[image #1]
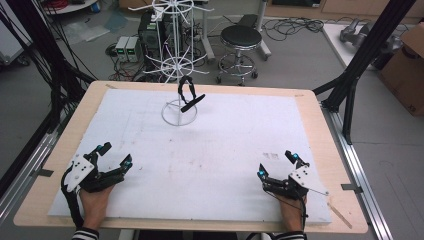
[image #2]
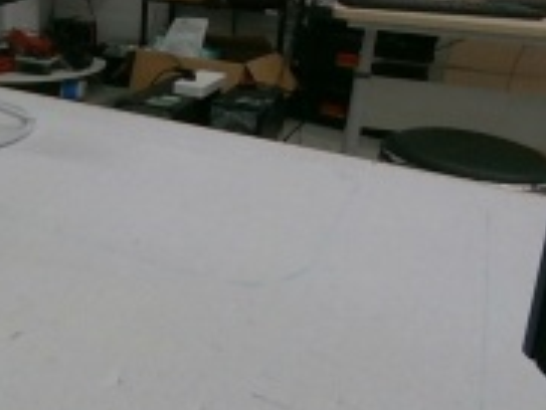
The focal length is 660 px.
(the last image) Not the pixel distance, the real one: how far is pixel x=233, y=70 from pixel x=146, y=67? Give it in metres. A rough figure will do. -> 0.4 metres
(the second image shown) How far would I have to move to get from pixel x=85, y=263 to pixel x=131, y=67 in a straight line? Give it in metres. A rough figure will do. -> 2.8 metres
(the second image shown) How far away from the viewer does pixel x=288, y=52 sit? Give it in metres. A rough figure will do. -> 3.0 metres
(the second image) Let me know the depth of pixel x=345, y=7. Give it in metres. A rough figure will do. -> 1.5 metres
